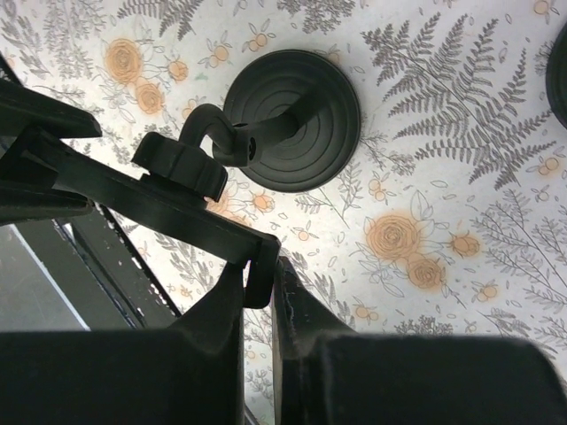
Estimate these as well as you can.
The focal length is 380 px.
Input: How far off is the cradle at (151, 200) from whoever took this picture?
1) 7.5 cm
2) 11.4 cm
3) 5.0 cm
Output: 2
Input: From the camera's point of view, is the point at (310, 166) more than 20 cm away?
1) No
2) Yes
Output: 2
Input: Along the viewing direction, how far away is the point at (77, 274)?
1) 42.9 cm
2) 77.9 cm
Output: 1
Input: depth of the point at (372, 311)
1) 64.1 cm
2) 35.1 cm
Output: 2
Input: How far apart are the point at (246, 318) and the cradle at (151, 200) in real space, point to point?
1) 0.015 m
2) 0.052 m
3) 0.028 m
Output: 2
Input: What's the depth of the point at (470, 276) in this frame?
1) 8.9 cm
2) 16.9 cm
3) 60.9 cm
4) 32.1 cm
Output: 4
